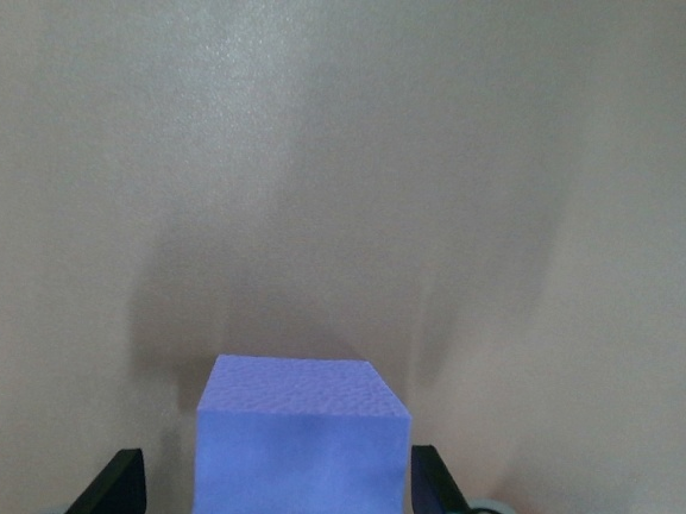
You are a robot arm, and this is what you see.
The arm's lateral step to align the jaws with the purple cube near (300, 464) is 0.8 centimeters right.
The distance from the camera to the purple cube near (300, 464) is 12.0 centimeters.
